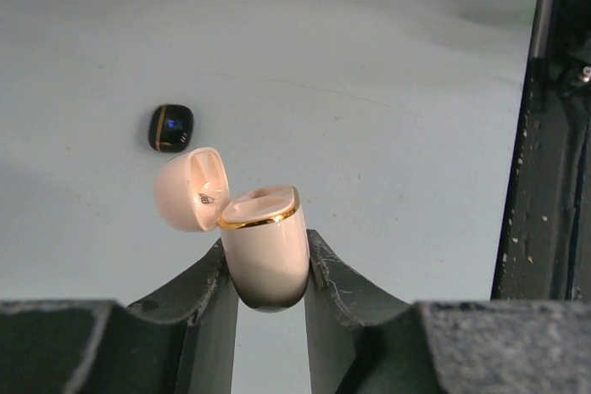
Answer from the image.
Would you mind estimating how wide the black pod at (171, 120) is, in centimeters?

4.2 centimeters

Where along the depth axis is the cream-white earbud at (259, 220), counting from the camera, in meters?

0.090 meters

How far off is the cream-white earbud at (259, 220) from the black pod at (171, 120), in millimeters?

314 millimeters

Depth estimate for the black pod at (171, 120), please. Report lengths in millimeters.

375 millimeters

